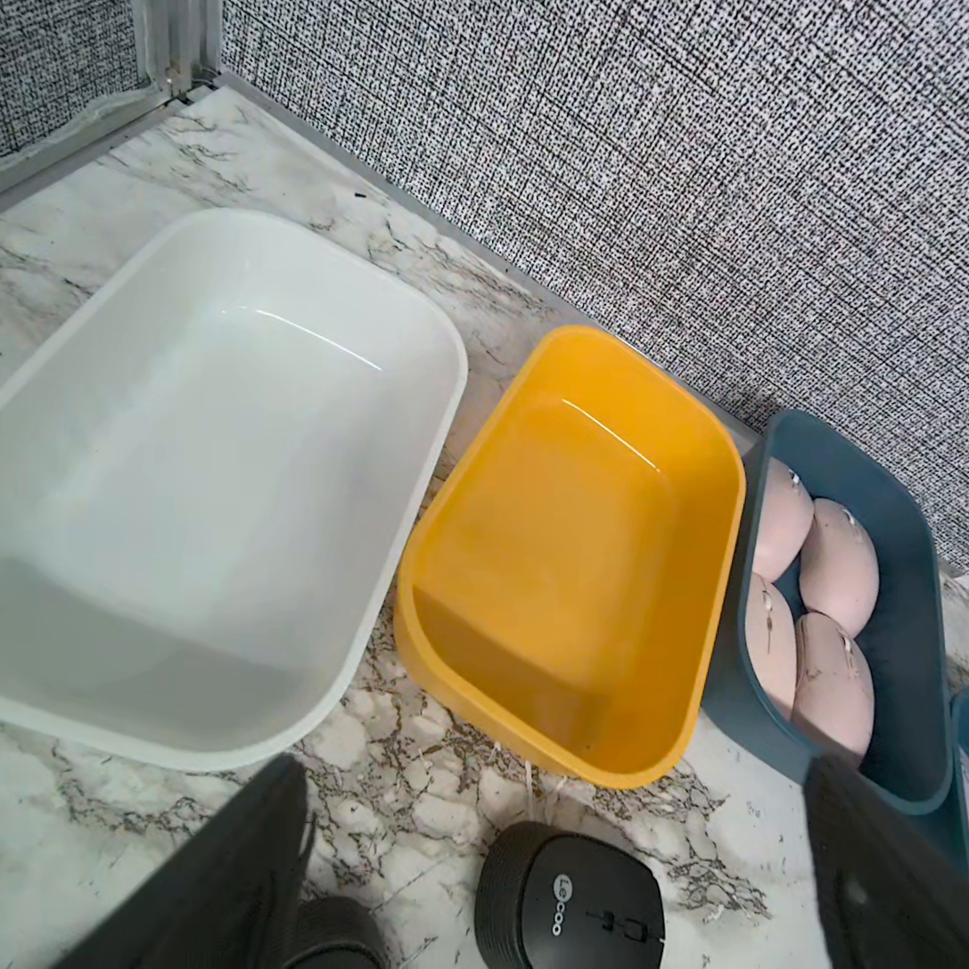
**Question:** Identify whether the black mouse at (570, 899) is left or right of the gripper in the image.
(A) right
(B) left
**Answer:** A

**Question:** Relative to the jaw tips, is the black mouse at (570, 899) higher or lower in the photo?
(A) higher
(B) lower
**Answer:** B

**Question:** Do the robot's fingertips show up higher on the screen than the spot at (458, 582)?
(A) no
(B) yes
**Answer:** A

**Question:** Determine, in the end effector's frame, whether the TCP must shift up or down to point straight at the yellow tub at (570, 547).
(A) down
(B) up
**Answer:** A

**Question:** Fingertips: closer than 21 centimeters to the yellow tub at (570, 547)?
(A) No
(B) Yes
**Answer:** A

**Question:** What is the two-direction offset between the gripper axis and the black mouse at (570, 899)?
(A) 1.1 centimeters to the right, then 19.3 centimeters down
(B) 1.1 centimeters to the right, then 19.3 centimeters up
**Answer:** A

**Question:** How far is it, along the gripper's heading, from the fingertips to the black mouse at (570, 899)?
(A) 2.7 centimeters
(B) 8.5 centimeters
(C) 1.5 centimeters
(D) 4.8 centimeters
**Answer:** B

